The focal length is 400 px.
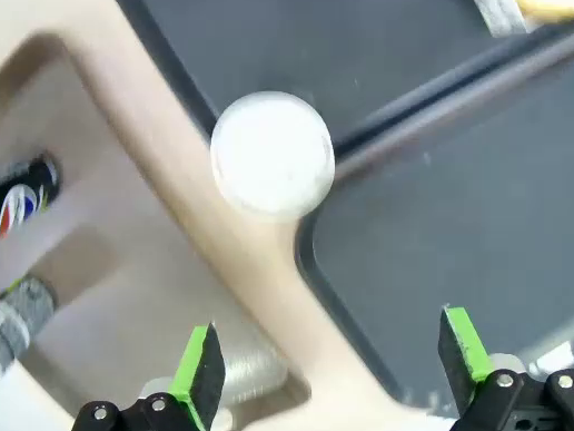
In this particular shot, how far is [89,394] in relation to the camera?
39.2 centimetres

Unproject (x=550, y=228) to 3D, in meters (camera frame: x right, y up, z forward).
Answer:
(0.219, -0.013, 0.287)

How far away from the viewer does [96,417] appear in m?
0.088

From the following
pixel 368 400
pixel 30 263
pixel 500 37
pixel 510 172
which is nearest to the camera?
pixel 500 37

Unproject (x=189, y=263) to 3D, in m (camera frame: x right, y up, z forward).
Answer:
(-0.078, -0.038, 0.317)

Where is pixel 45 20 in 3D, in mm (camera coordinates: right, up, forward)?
(-195, 151, 253)

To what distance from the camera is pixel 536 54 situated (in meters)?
0.239

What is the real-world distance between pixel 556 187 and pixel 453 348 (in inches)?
9.51

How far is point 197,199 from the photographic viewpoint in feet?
0.983

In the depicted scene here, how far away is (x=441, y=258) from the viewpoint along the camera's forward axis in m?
0.303

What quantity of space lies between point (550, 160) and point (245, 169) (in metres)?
0.244

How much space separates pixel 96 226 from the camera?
1.020 ft

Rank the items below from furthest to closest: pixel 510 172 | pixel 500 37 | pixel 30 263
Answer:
pixel 30 263, pixel 510 172, pixel 500 37

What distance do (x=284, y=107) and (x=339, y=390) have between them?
0.298m

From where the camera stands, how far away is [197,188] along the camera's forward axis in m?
0.297

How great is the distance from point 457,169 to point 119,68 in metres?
0.260

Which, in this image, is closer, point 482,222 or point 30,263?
point 482,222

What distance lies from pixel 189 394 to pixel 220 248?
215mm

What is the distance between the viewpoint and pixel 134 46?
260mm

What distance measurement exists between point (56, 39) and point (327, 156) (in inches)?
8.73

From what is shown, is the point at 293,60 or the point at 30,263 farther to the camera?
the point at 30,263

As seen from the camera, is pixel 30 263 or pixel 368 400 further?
pixel 368 400

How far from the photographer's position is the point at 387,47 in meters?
0.248
